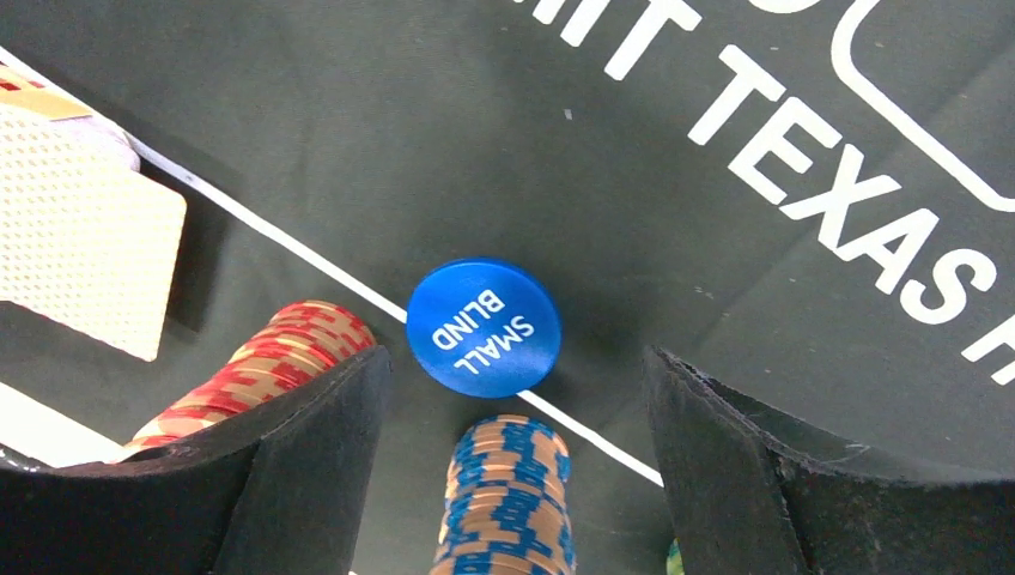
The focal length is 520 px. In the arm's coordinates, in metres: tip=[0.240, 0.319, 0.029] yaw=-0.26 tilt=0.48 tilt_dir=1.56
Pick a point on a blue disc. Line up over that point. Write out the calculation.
Blue disc: at (484, 318)
Where the gripper would land: (517, 359)
Gap right in the image ~ -0.010 m
Gap up in the image ~ 0.014 m
Image right, in the arm's axes = (cos(yaw), sin(yaw)) = (cos(-0.26), sin(-0.26)) = (0.966, -0.257)
Image up, in the arm's axes = (-sin(yaw), cos(yaw)) = (0.257, 0.966)
Move = gap right * image right + gap up * image up = -0.010 * (0.966, -0.257) + 0.014 * (0.257, 0.966) = (-0.006, 0.016) m
Target = tip + move = (0.240, 0.319) + (-0.006, 0.016) = (0.234, 0.335) m
Distance to move = sqrt((-0.006)**2 + 0.016**2) = 0.017 m
Lined up before moving (within 0.02 m)? 0.017 < 0.02, so yes
